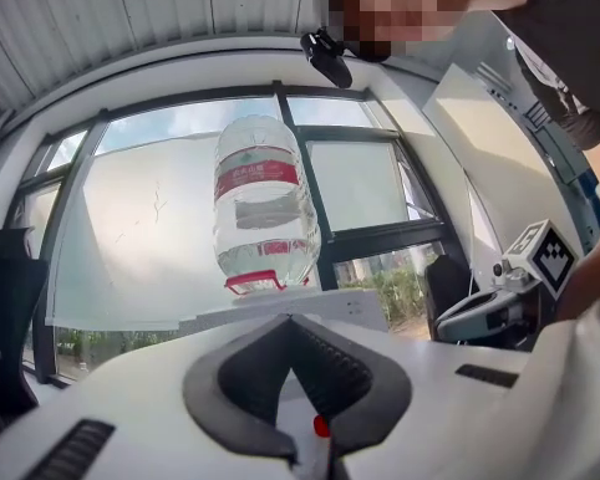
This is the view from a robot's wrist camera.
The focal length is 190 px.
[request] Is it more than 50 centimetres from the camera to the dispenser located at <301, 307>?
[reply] no
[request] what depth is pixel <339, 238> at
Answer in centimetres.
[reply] Somewhere near 91.1 centimetres.
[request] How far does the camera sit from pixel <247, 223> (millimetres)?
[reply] Looks like 324 millimetres.
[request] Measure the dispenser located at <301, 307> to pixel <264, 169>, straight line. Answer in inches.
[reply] Around 10.4 inches.
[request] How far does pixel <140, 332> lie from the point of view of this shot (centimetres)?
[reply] About 67.6 centimetres.
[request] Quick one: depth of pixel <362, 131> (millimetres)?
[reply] I'd estimate 1241 millimetres.
